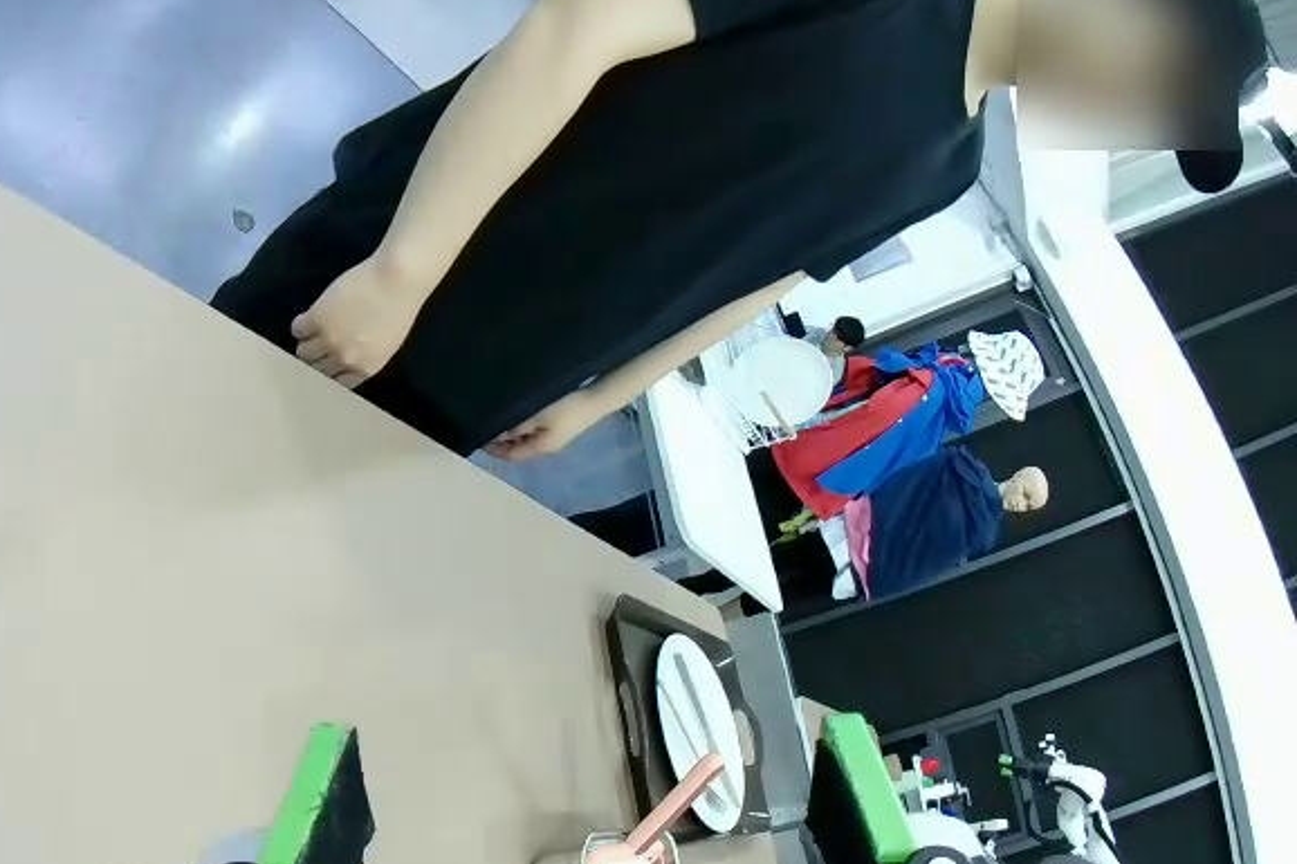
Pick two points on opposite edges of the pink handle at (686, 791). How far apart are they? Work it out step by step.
Real size ≈ 10.6 cm
Opposite edges: (631, 849), (718, 758)
Apparent size = √((718 - 631)² + (849 - 758)²) = 126 px
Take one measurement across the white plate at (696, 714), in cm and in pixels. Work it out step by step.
Real size ≈ 25.2 cm
Opposite edges: (675, 635), (724, 831)
Apparent size = √((724 - 675)² + (831 - 635)²) = 202 px
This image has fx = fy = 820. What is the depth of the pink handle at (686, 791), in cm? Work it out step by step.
Depth = focal length · real size / apparent size = 820 · 10.6 / 126 = 69.0 cm
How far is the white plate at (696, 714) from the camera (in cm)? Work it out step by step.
Depth = focal length · real size / apparent size = 820 · 25.2 / 202 = 102.3 cm
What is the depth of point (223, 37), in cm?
203.5
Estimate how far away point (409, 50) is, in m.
3.031
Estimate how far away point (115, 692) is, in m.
0.361
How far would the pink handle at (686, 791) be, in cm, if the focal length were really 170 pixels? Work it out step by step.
Depth = focal length · real size / apparent size = 170 · 10.6 / 126 = 14.3 cm
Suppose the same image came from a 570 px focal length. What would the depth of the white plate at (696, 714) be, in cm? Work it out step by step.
Depth = focal length · real size / apparent size = 570 · 25.2 / 202 = 71.1 cm
